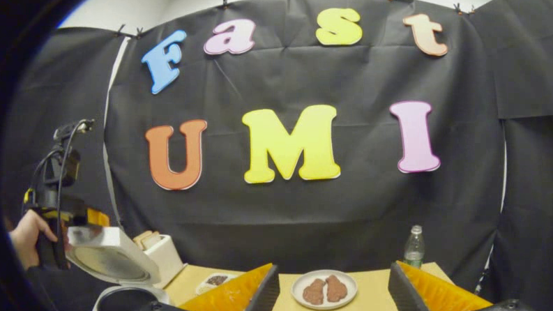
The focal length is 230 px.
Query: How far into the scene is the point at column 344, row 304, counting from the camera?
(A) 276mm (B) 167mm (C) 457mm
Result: (C) 457mm
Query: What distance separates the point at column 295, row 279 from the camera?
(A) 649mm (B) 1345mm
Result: (A) 649mm
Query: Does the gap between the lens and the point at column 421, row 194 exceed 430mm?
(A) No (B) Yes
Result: (B) Yes
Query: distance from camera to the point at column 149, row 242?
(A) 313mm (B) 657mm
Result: (B) 657mm
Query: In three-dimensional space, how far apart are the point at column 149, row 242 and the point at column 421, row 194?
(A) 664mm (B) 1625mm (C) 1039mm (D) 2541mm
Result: (C) 1039mm
